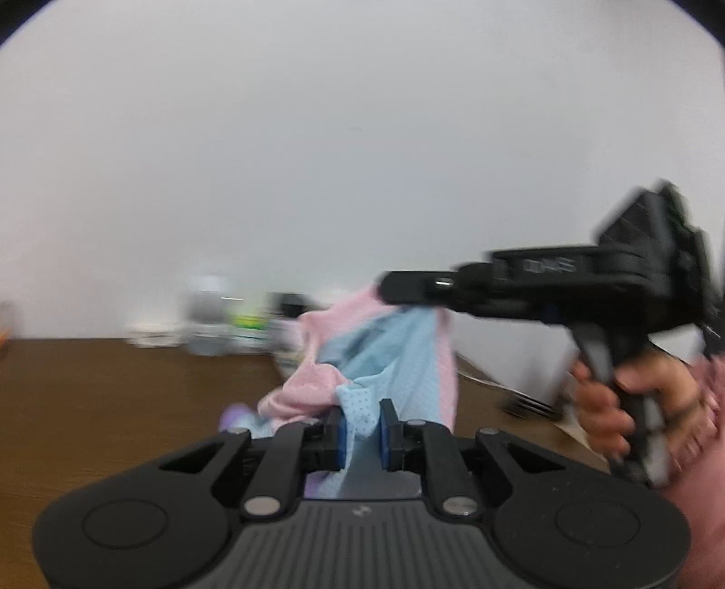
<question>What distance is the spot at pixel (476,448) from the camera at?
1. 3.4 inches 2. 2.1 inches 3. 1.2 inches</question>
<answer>1. 3.4 inches</answer>
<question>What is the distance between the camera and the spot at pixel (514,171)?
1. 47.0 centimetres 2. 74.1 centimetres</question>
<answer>2. 74.1 centimetres</answer>
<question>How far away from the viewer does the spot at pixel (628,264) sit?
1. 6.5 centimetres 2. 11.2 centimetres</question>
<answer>2. 11.2 centimetres</answer>
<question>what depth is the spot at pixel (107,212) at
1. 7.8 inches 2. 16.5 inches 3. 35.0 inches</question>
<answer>2. 16.5 inches</answer>
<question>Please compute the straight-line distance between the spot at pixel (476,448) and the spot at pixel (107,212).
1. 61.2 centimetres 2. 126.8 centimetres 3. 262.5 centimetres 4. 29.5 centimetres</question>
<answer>1. 61.2 centimetres</answer>
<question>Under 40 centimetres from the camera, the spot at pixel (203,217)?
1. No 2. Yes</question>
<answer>1. No</answer>
